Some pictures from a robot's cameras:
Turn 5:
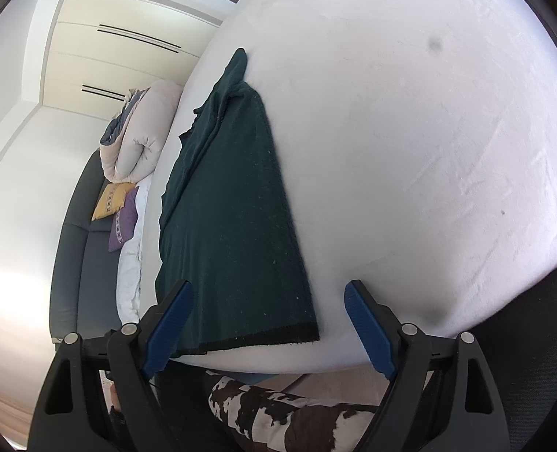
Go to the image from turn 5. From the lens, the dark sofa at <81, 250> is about fifty-five inches away.
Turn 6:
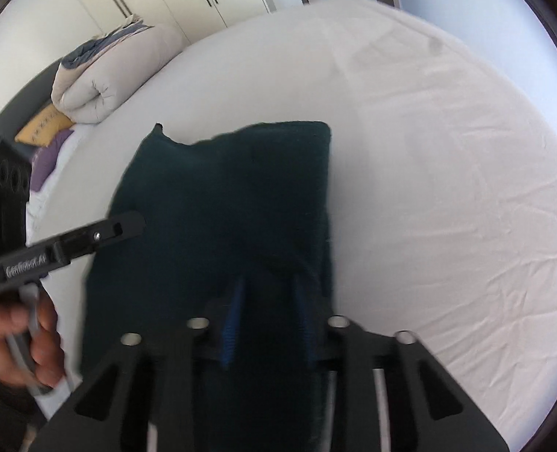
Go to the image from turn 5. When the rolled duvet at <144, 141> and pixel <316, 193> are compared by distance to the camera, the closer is pixel <316, 193>.
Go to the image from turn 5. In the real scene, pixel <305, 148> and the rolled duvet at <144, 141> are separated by fifty-nine inches, point to point.
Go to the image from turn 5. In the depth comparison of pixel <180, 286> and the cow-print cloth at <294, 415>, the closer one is pixel <180, 286>.
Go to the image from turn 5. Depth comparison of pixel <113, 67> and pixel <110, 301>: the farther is pixel <113, 67>.
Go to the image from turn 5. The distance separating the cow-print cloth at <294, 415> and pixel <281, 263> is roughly nine inches.
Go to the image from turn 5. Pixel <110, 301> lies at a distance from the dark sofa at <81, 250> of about twenty-one inches.
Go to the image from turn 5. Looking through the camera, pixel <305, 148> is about seven inches away.
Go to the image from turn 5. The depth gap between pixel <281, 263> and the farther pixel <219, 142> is eight inches.
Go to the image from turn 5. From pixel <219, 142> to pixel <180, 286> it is thirteen inches.
